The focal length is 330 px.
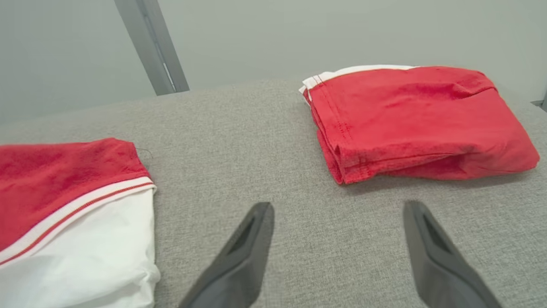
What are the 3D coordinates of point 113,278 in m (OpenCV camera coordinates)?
(-0.092, 0.073, 0.198)

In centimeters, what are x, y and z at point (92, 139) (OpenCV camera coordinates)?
(-18.2, -1.4, 36.2)

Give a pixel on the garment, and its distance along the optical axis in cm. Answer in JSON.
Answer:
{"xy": [16, 179], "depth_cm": 27.2}

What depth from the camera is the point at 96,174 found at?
0.892ft

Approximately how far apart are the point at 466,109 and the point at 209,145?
0.23 meters

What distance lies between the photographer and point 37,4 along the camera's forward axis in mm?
642

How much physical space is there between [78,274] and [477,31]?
0.86 metres

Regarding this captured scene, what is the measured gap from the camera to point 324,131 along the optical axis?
268mm

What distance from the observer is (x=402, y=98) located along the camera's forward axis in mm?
273

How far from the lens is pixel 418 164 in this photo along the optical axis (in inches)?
8.59

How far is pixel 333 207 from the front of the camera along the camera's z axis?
0.23 m

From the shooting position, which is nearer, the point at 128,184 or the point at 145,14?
the point at 128,184

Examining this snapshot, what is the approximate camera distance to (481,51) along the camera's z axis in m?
0.75

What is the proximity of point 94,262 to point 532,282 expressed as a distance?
265mm

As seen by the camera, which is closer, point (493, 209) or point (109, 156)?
point (493, 209)

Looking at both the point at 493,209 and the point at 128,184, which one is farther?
the point at 128,184

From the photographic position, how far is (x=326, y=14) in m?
0.68

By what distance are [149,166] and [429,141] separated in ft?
0.76
